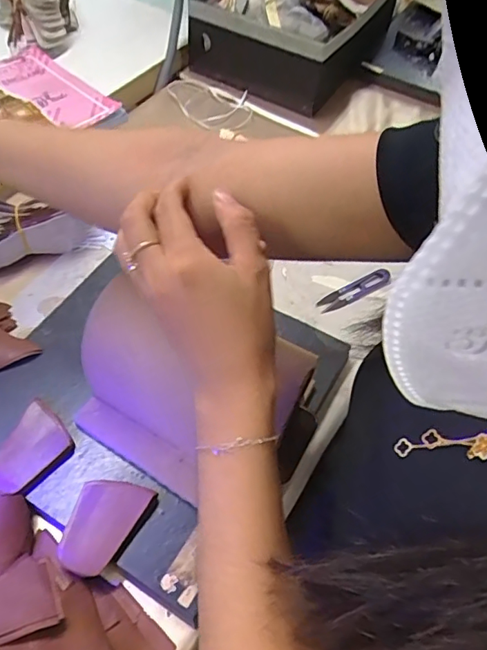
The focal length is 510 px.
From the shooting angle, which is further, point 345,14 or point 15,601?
point 345,14

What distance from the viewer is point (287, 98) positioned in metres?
0.822

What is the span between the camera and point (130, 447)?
46.8 cm

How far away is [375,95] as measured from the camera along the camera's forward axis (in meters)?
0.889

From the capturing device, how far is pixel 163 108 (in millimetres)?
861

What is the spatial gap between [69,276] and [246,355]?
40.2cm

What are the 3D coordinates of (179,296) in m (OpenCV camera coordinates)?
(-0.036, -0.016, 0.283)

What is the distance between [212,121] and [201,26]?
0.170 metres

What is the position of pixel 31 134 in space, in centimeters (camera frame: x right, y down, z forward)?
(-16.4, -14.7, 39.6)

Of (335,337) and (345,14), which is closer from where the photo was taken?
(335,337)

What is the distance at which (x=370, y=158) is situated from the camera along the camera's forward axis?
12.03 inches

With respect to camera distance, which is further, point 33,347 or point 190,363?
point 33,347

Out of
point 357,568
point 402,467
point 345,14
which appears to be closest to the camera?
point 357,568

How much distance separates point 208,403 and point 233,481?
0.048 m

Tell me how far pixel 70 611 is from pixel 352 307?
42.4 cm

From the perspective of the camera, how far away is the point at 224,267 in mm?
289

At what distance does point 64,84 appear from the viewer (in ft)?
2.563

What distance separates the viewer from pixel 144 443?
0.467 meters

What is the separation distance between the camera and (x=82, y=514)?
42.8 centimetres

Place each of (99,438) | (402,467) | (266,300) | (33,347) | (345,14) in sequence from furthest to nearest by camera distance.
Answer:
(345,14) → (33,347) → (99,438) → (266,300) → (402,467)

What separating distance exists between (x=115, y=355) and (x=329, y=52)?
0.598m

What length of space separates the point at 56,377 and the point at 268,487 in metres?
0.310

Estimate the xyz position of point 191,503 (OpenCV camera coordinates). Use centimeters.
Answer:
(-4.7, 15.8, 44.7)
